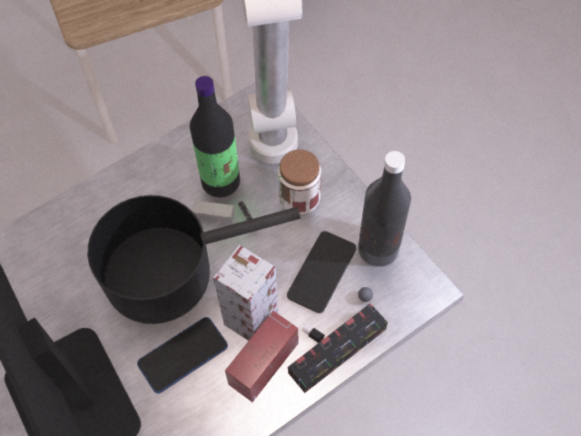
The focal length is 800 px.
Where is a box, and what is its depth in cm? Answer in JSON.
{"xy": [246, 292], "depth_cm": 122.8}
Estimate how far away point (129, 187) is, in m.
1.557
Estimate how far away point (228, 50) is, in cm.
263.5
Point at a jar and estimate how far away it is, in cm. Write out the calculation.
Pixel: (300, 181)
Opposite edges: (279, 182), (320, 182)
Apparent size = 320 - 279 = 41 px
True size ≈ 7.3 cm
Distance = focal length × true size / apparent size = 800 × 7.3 / 41 = 142.4 cm
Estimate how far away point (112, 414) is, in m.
1.333
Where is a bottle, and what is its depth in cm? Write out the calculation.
Pixel: (385, 213)
Opposite edges: (364, 203), (408, 213)
Apparent size = √((408 - 364)² + (213 - 203)²) = 45 px
True size ≈ 7.4 cm
Distance = focal length × true size / apparent size = 800 × 7.4 / 45 = 131.6 cm
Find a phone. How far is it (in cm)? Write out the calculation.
Pixel: (321, 272)
Opposite edges: (304, 262), (339, 281)
Apparent size = √((339 - 304)² + (281 - 262)²) = 40 px
True size ≈ 7.3 cm
Distance = focal length × true size / apparent size = 800 × 7.3 / 40 = 146.0 cm
